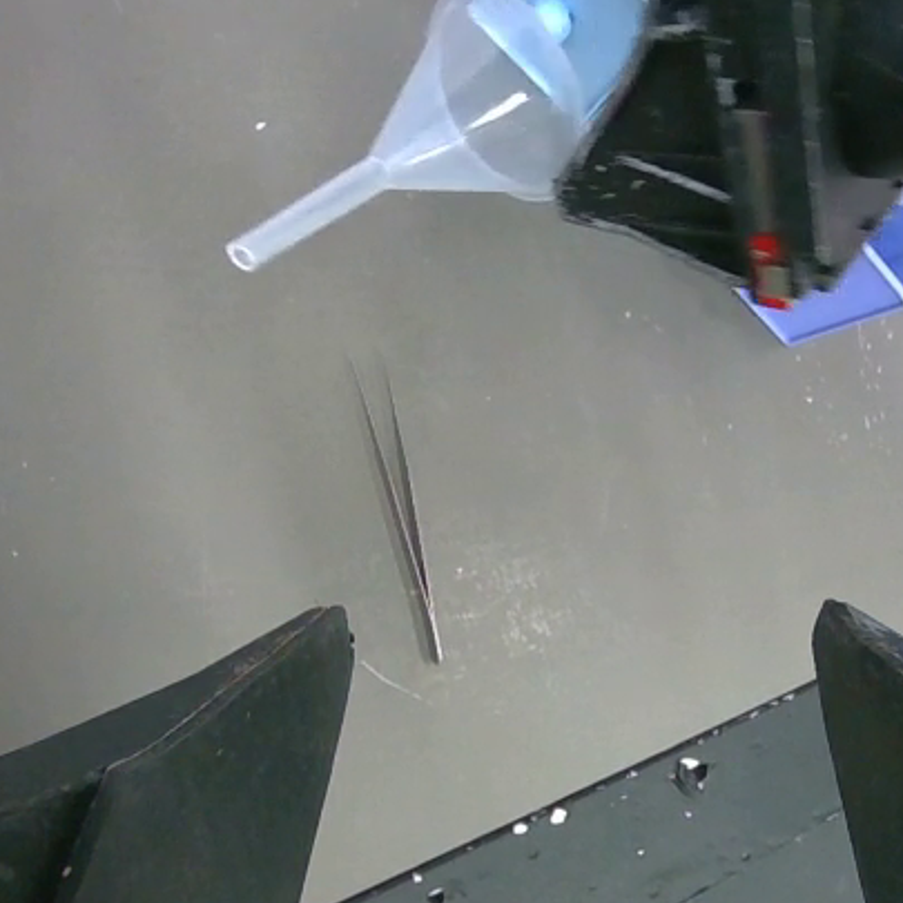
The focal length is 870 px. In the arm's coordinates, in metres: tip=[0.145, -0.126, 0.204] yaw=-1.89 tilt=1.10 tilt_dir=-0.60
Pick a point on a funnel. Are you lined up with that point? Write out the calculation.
Funnel: pixel (484, 121)
Where the gripper would land if lowered vertically: (329, 639)
Gap right in the picture ≈ 0.011 m
Gap up in the picture ≈ 0.144 m
Picture right, in the arm's axes = (cos(yaw), sin(yaw)) = (cos(-1.89), sin(-1.89)) = (-0.314, -0.949)
Picture up, in the arm's axes = (-sin(yaw), cos(yaw)) = (0.949, -0.314)
Move = gap right * picture right + gap up * picture up = 0.011 * (-0.314, -0.949) + 0.144 * (0.949, -0.314) = (0.133, -0.056) m
Target = tip + move = (0.145, -0.126) + (0.133, -0.056) = (0.278, -0.182) m
Length of the move = sqrt(0.133^2 + (-0.056)^2) = 0.144 m
Lined up (within 0.02 m)? 0.144 >= 0.02, so no
